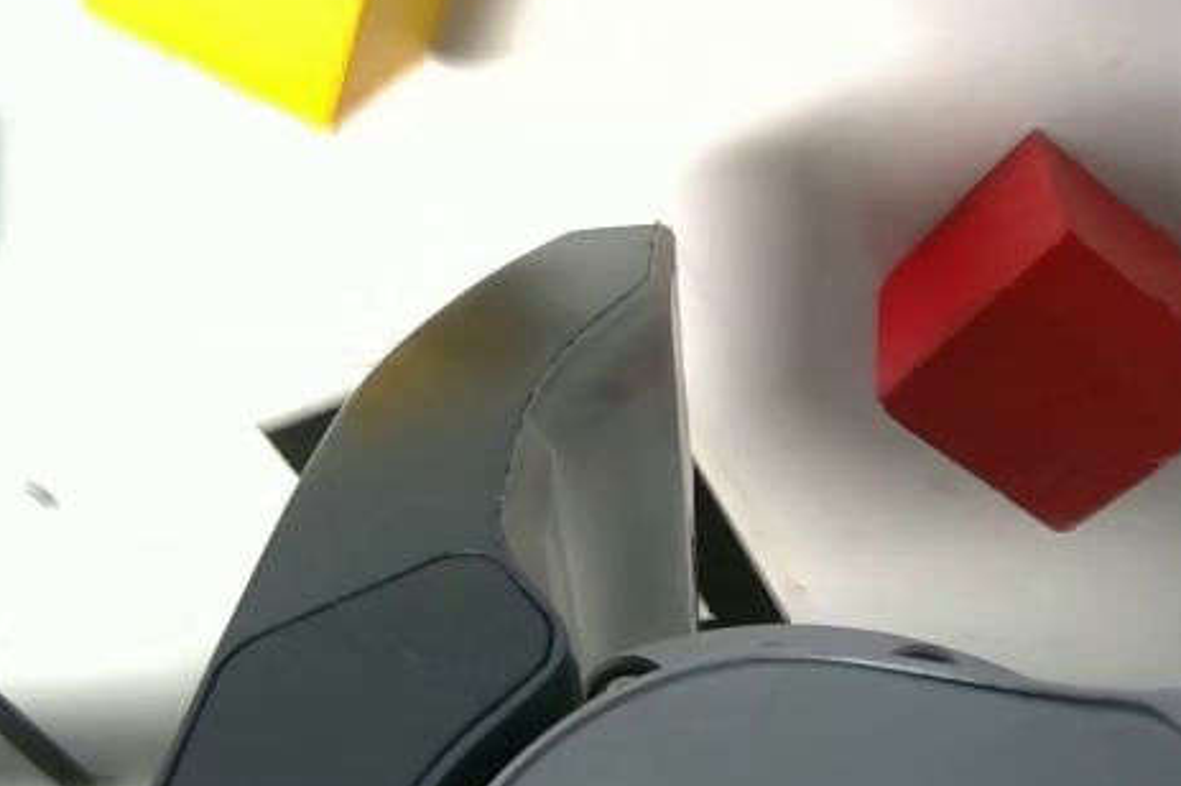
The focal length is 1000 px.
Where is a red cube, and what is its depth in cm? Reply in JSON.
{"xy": [1062, 335], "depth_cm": 14.3}
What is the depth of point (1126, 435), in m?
0.15
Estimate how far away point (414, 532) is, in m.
0.08
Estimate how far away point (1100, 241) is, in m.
0.14
